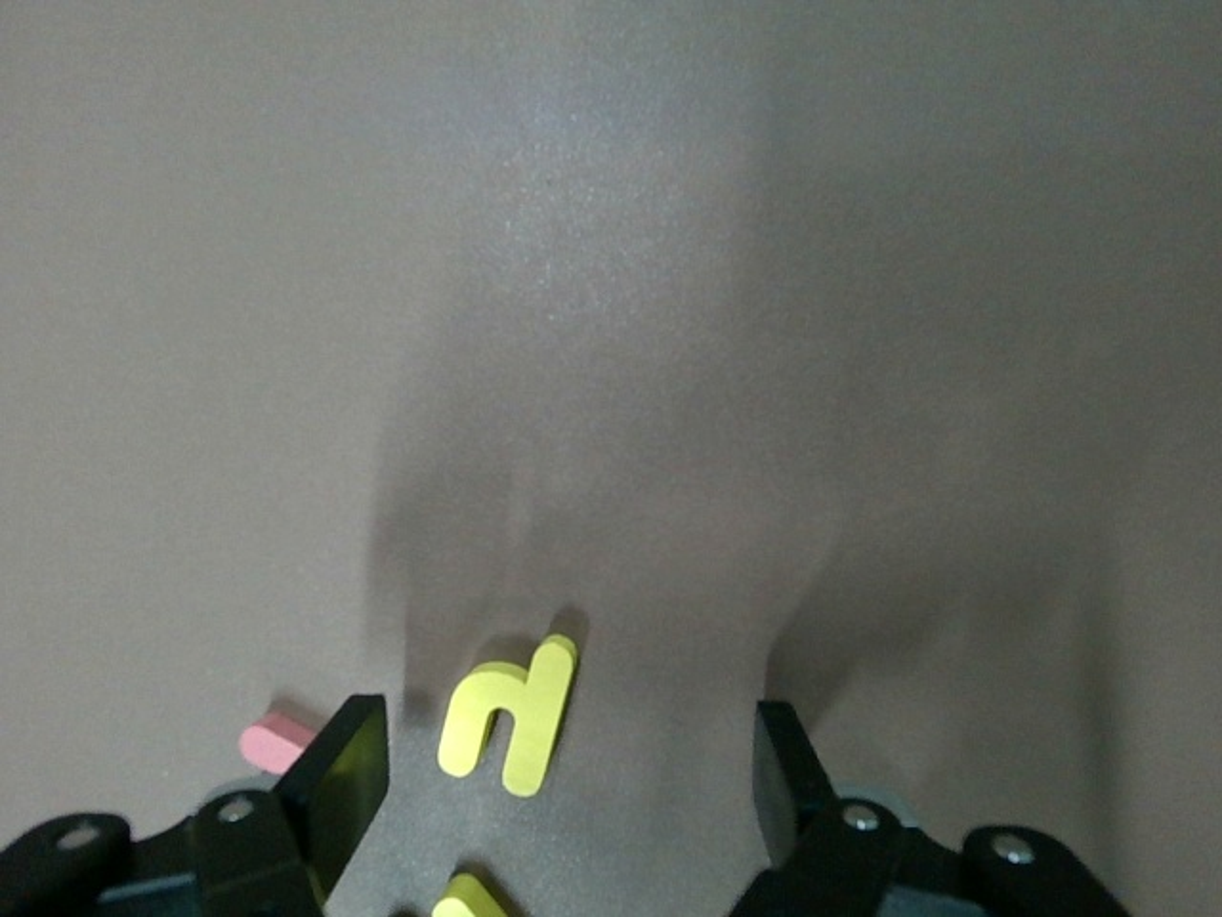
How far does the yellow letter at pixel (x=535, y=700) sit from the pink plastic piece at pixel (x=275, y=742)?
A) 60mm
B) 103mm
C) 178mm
A
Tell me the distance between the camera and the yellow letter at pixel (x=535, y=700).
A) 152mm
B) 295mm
A
